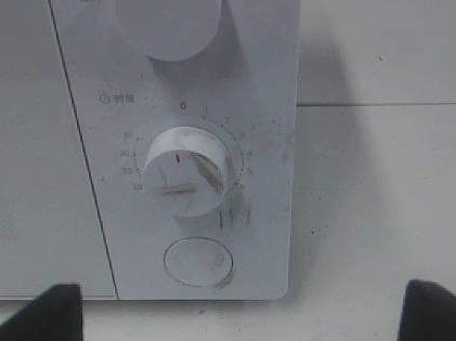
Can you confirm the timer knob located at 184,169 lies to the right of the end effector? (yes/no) No
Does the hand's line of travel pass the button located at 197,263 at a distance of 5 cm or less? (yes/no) No
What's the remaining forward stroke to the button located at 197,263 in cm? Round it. 15
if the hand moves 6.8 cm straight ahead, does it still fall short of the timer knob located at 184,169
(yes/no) Yes
